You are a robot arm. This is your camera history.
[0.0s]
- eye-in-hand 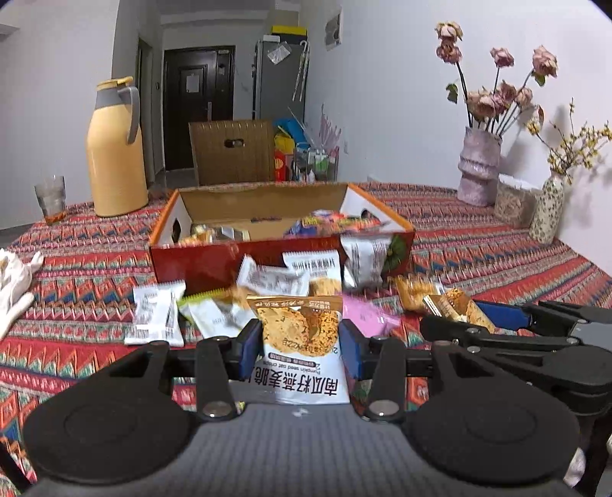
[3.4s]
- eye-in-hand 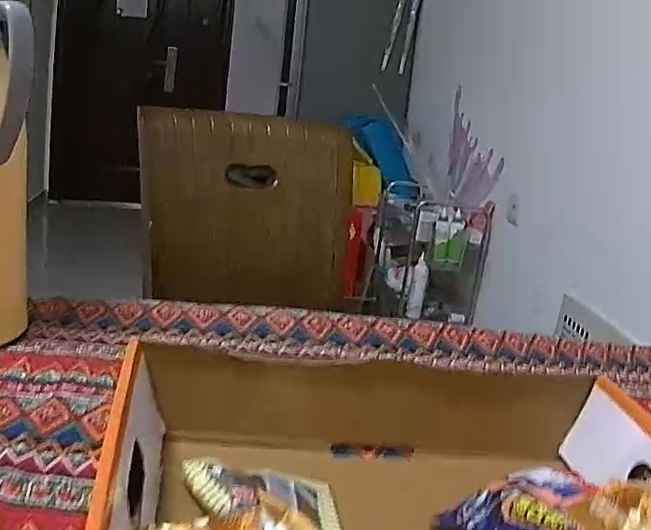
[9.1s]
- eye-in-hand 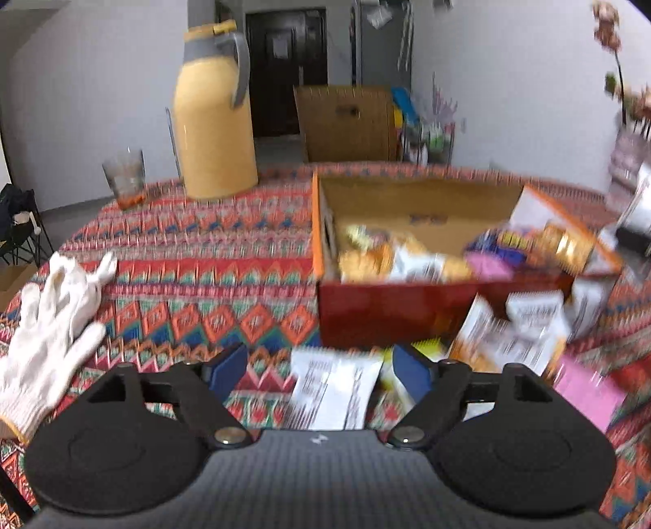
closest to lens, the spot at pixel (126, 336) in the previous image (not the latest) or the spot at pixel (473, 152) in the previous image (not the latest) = spot at pixel (126, 336) in the previous image (not the latest)
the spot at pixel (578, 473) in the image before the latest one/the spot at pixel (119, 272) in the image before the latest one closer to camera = spot at pixel (578, 473) in the image before the latest one
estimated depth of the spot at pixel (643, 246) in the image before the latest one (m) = 1.398
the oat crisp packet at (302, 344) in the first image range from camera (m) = 0.148
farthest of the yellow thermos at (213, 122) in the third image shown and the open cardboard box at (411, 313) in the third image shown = yellow thermos
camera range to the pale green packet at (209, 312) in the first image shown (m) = 0.243
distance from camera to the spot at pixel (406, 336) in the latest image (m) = 0.230
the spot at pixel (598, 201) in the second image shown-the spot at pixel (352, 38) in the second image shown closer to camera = spot at pixel (598, 201) in the second image shown
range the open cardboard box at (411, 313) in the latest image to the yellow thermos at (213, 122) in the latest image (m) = 0.419
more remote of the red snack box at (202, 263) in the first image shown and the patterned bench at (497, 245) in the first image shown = patterned bench
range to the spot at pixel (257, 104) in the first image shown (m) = 2.761
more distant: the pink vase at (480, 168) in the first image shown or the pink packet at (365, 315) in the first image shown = pink vase
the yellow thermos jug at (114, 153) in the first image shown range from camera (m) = 0.485
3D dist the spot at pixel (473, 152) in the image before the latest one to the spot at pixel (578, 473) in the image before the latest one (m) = 2.026
